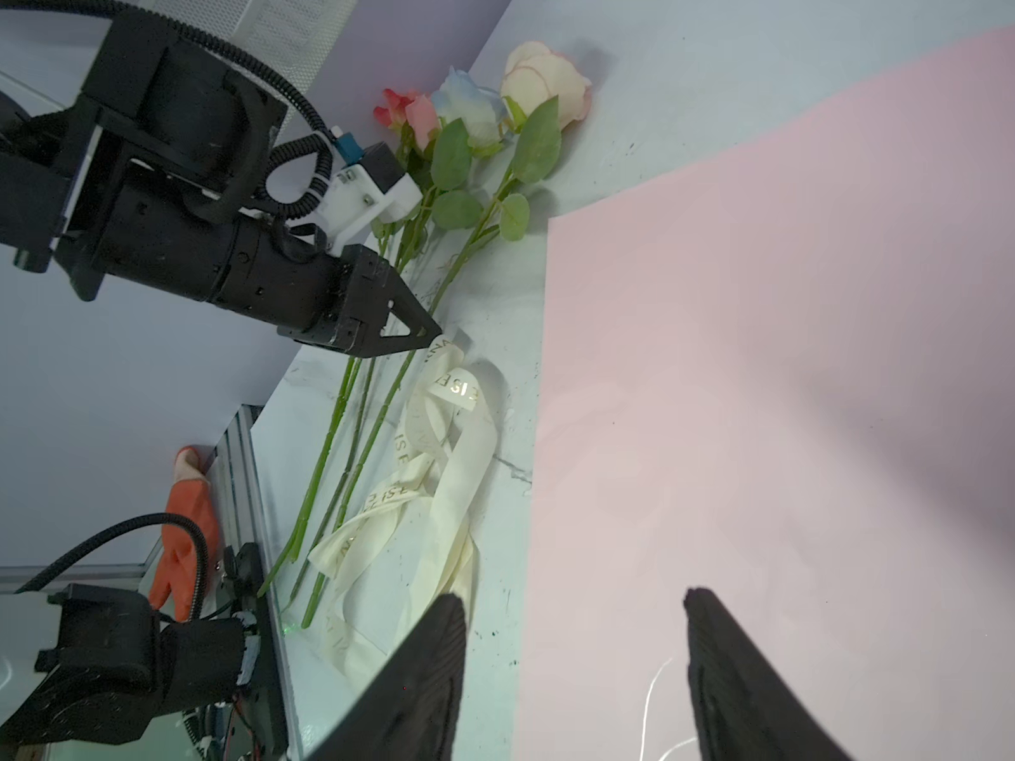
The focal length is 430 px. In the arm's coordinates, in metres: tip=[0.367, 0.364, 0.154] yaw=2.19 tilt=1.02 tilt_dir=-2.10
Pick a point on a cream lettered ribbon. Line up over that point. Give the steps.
Cream lettered ribbon: pixel (429, 474)
Going straight down, the gripper lands at: (723, 592)
Error right in the picture ≈ -0.195 m
Error up in the picture ≈ 0.070 m
Picture right, in the arm's axes = (cos(yaw), sin(yaw)) = (cos(2.19), sin(2.19)) = (-0.580, 0.814)
Picture up, in the arm's axes = (-sin(yaw), cos(yaw)) = (-0.814, -0.580)
Move = error right × picture right + error up × picture up = -0.195 × (-0.580, 0.814) + 0.070 × (-0.814, -0.580) = (0.056, -0.199) m
New position = tip + move = (0.367, 0.364) + (0.056, -0.199) = (0.423, 0.165) m
Distance to move = √(0.056² + (-0.199)²) = 0.207 m
Lined up already (within 0.02 m)? 0.207 ≥ 0.02, so no
